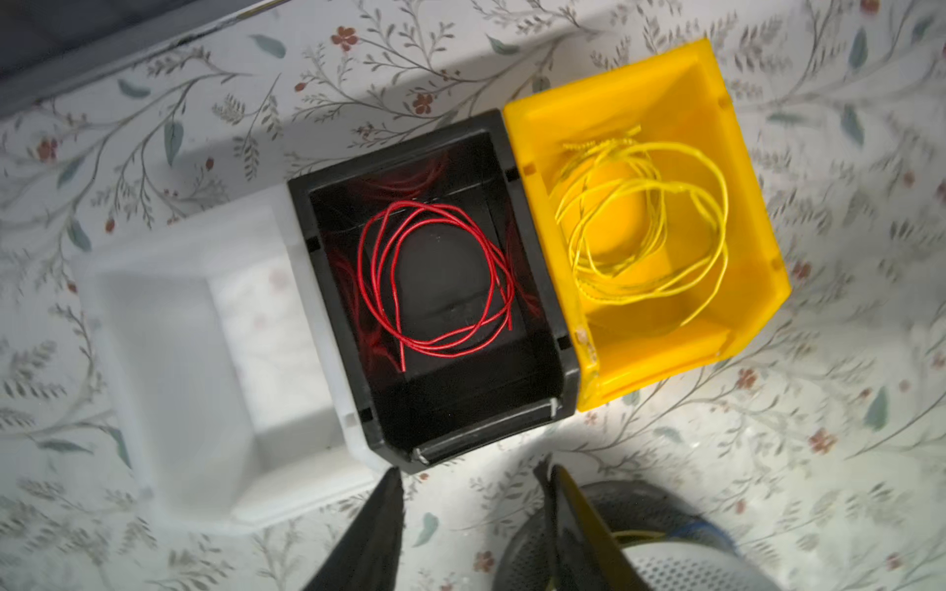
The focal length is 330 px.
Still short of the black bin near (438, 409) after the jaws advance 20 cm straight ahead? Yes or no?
no
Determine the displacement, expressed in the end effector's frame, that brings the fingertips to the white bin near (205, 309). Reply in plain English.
The TCP reaches the white bin near (205, 309) after a tool-frame translation of 18.8 cm left, 2.5 cm down and 14.8 cm forward.
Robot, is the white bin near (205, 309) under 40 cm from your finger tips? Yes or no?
yes
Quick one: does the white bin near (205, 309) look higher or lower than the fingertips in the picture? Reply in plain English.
In the picture, the white bin near (205, 309) appears higher than the fingertips.
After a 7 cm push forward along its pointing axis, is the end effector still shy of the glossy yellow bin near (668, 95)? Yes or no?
yes
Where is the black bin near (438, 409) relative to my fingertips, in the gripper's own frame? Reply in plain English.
In the end effector's own frame, reaching the black bin near (438, 409) takes a move of 2.3 cm left, 9.6 cm down and 12.7 cm forward.
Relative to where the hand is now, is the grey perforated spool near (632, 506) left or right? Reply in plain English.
To reach the grey perforated spool near (632, 506), the hand has to go right.
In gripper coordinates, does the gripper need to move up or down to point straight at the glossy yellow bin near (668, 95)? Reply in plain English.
In the gripper's frame, the vertical direction toward the glossy yellow bin near (668, 95) is up.
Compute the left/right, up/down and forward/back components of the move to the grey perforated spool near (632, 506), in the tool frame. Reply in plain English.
The fingertips will meet the grey perforated spool near (632, 506) after a gripper-frame move of 12.4 cm right, 16.1 cm down and 9.7 cm forward.
